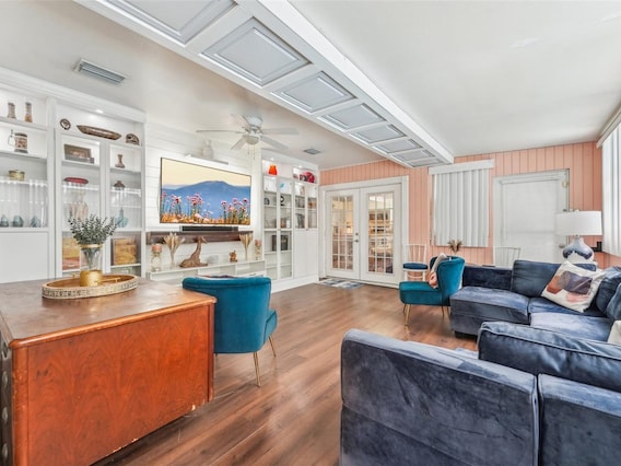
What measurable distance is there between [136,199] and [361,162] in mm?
4187

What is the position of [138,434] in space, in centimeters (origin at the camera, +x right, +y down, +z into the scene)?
(-86, 101, 146)

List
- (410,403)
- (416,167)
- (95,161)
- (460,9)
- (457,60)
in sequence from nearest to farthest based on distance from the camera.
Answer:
(410,403) < (460,9) < (457,60) < (95,161) < (416,167)

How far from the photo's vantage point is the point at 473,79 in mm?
2548

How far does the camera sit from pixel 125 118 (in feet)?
11.4

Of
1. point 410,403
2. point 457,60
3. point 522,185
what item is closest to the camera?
point 410,403

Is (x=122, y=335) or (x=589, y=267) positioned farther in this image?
(x=589, y=267)

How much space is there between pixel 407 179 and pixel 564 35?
3647mm

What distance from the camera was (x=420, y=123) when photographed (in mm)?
3608

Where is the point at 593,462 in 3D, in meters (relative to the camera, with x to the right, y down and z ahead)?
(0.77, 0.62, 0.76)

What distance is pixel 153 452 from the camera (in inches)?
59.7

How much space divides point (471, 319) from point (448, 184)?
9.76 feet

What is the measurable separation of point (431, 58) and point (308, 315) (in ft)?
10.1

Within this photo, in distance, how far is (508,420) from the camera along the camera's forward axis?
2.80ft

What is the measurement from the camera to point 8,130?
9.01 feet

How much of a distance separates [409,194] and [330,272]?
2.53 m

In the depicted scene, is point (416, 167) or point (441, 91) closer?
point (441, 91)

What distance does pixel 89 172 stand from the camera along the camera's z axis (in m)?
3.28

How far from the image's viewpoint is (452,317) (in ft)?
10.1

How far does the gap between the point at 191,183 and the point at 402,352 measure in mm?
4017

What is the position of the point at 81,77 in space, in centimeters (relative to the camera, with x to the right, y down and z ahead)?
(-213, -145, 271)

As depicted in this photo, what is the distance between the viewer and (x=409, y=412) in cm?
105

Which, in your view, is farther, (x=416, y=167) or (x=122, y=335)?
(x=416, y=167)
